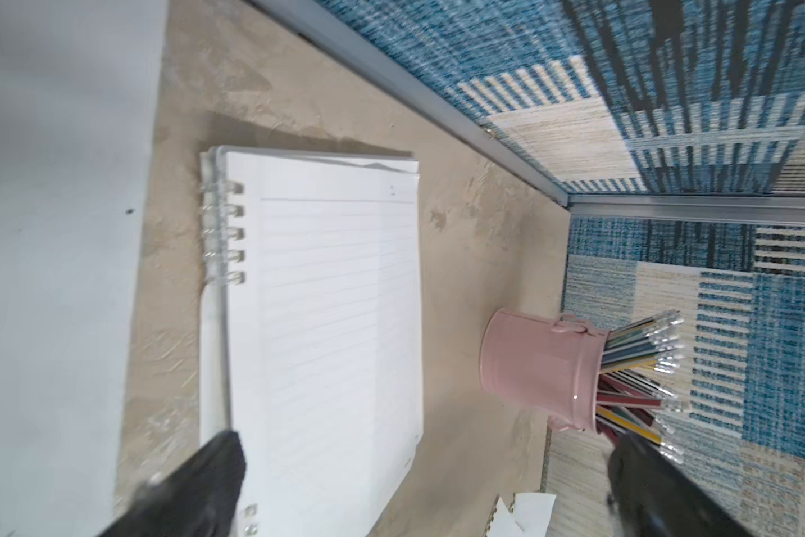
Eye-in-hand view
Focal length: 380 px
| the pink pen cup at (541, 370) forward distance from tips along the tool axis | 20.3 centimeters |
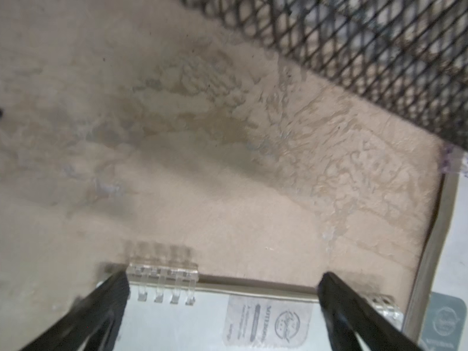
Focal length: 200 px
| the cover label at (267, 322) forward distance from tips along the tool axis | 1.1 centimeters |
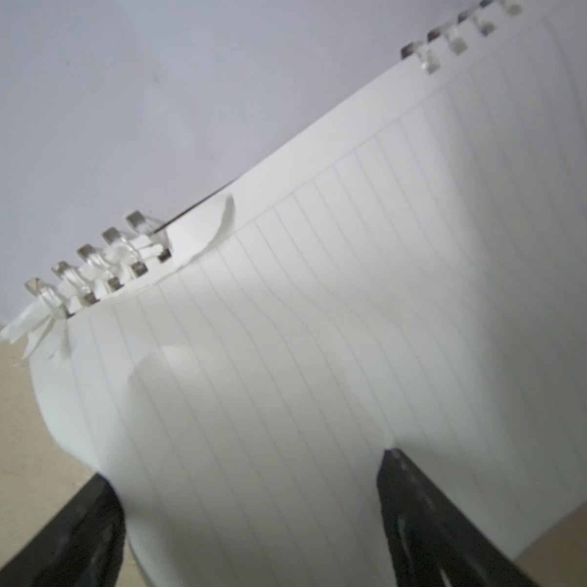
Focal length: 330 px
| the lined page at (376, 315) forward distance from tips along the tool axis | 2.2 centimeters |
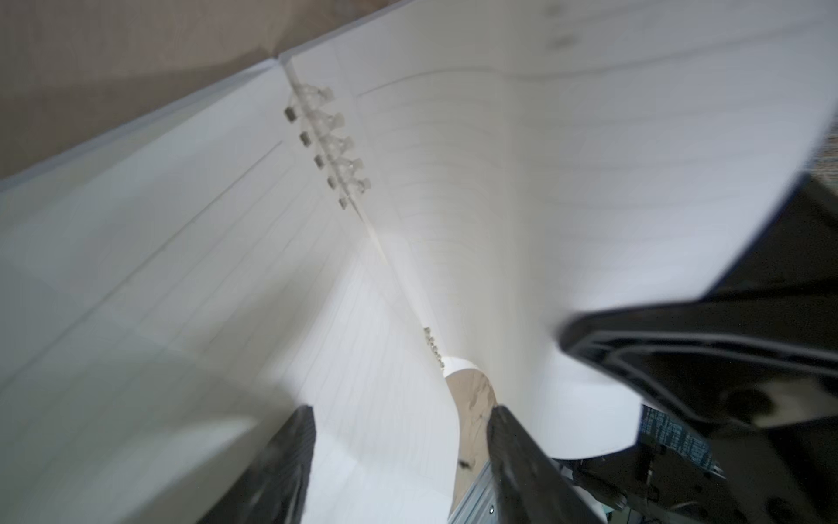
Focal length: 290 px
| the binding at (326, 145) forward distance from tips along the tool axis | 5.9 centimeters |
